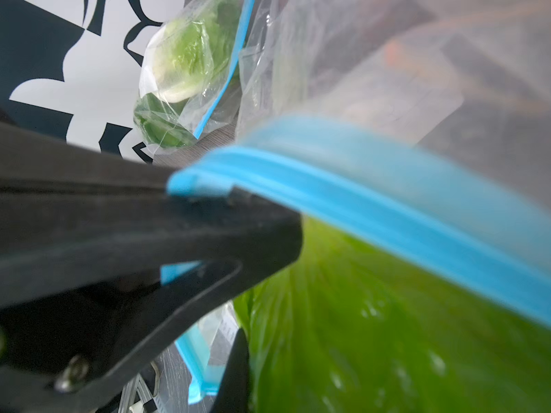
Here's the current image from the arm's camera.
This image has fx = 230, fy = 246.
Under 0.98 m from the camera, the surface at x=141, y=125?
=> yes
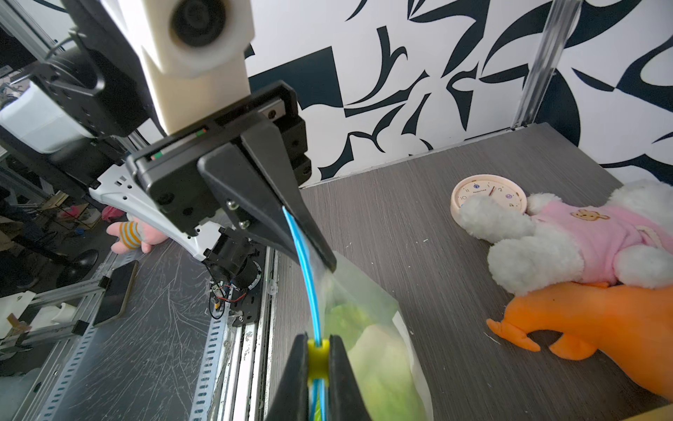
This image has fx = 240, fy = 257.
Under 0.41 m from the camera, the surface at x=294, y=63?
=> no
